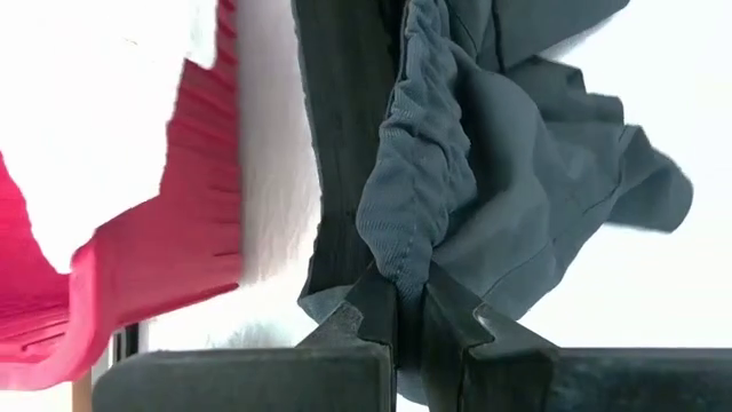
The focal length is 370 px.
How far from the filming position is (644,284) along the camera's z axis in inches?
12.92

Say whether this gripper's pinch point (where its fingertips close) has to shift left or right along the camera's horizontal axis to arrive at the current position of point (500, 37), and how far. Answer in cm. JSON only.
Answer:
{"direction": "right", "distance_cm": 10.4}

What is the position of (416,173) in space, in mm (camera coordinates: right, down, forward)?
(13, -10, 104)

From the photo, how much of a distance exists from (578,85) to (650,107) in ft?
0.24

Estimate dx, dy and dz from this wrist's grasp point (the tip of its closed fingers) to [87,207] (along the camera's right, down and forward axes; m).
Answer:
(-0.154, -0.020, 0.078)

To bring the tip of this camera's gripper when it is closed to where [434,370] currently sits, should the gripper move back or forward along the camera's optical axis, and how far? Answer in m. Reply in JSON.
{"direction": "back", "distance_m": 0.034}

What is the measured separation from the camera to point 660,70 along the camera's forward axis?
33.5 centimetres

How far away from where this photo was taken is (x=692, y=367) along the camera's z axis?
0.114 feet

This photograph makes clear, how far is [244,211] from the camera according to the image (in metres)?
0.42

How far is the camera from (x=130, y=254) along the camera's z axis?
256mm

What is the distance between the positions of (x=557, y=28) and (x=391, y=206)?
0.33 m

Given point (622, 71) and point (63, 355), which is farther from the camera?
point (622, 71)

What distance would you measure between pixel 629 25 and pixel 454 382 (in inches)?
16.28

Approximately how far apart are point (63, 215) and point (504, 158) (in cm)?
22.6

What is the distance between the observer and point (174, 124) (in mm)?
311

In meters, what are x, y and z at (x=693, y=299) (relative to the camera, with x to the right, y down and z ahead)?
(0.283, 0.078, 0.319)

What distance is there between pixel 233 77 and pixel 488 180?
0.35m

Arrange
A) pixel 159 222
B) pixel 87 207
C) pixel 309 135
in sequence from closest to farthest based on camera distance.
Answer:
pixel 87 207 < pixel 159 222 < pixel 309 135

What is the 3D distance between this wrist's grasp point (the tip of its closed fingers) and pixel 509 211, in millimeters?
86

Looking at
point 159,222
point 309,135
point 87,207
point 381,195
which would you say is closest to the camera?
point 381,195

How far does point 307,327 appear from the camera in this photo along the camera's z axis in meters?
0.40

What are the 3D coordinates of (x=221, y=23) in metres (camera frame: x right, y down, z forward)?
(-0.161, -0.203, 0.400)

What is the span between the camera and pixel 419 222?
0.10 m

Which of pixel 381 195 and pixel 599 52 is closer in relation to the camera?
pixel 381 195

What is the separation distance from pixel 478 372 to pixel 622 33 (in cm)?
41.1

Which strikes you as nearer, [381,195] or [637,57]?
[381,195]

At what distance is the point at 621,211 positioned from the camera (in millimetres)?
301
